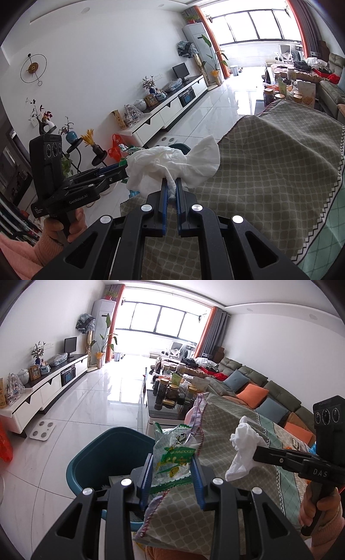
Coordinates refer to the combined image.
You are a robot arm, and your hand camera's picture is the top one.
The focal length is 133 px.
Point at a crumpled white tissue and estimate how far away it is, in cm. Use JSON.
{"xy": [172, 164], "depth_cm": 12.2}
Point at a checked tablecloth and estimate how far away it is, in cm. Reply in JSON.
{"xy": [280, 172], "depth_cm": 13.6}
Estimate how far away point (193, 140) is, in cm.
154.5
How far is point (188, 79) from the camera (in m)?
2.46
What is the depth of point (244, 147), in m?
0.20
